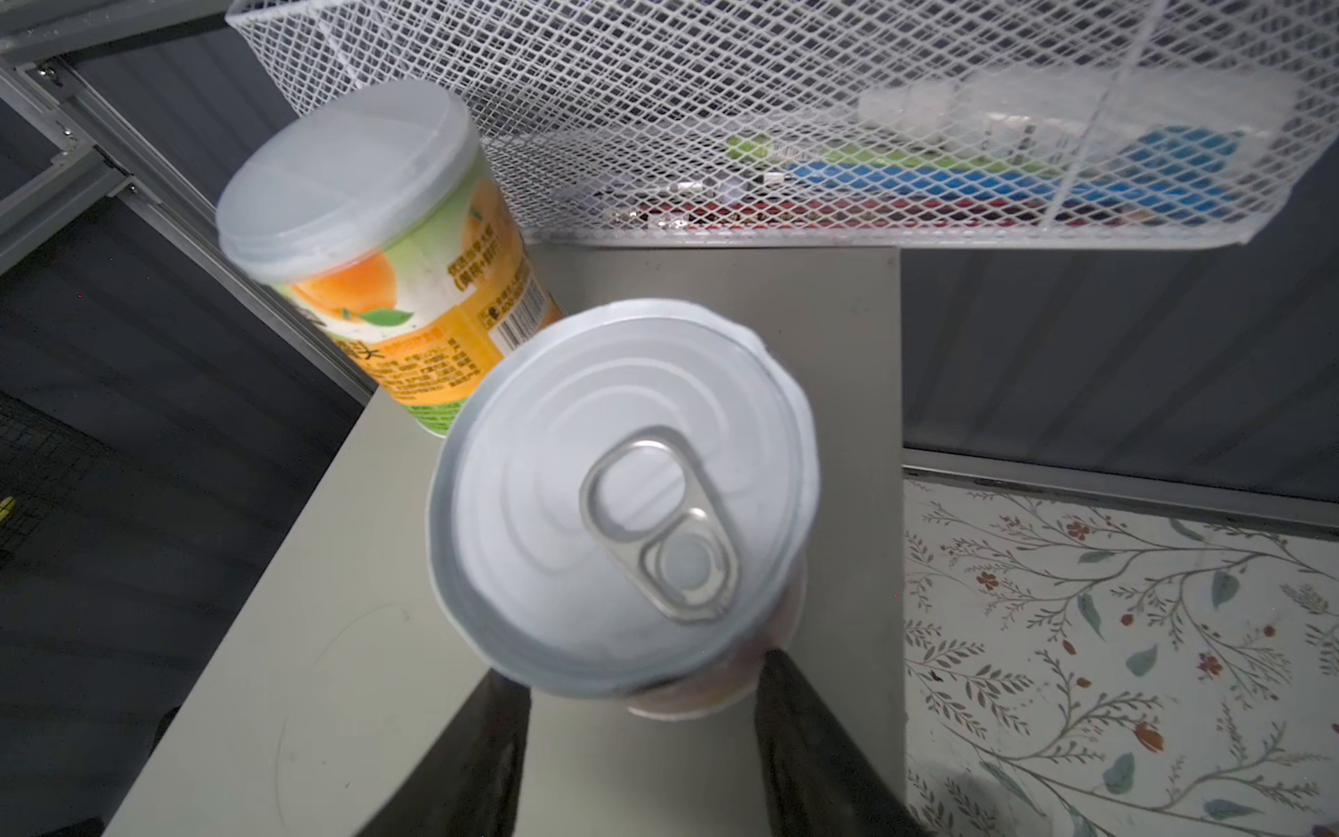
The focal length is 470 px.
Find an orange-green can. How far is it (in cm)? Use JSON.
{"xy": [365, 216], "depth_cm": 11.5}
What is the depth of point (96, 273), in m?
0.479
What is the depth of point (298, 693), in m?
0.144
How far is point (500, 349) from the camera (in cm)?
15.5
